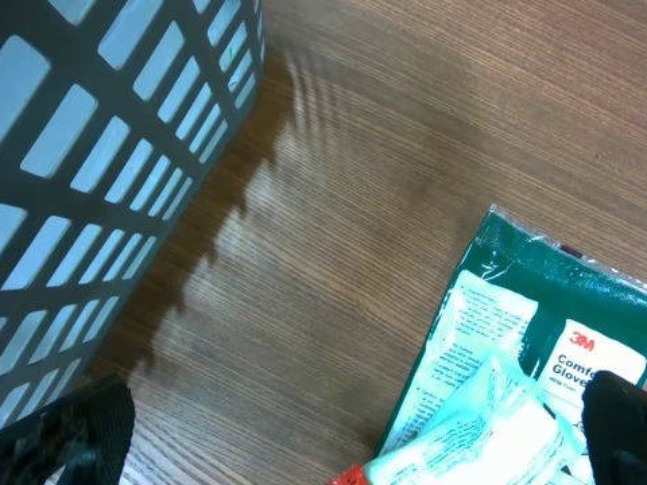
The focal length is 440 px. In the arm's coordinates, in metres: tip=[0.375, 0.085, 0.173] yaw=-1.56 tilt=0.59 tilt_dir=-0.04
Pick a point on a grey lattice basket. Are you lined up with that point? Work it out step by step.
Grey lattice basket: at (92, 92)
Going straight down, the gripper lands at: (349, 336)
Error right in the image: about -0.074 m
Error up in the image: about 0.078 m
Image right, in the arm's axes = (cos(yaw), sin(yaw)) = (cos(-1.56), sin(-1.56)) = (0.011, -1.000)
Image up, in the arm's axes = (-sin(yaw), cos(yaw)) = (1.000, 0.011)
Move = error right * image right + error up * image up = -0.074 * (0.011, -1.000) + 0.078 * (1.000, 0.011) = (0.077, 0.075) m
Goal = tip + move = (0.375, 0.085) + (0.077, 0.075) = (0.452, 0.160) m
Length of the move = sqrt(0.077^2 + 0.075^2) = 0.107 m
Lined up (within 0.02 m)? 0.107 >= 0.02, so no
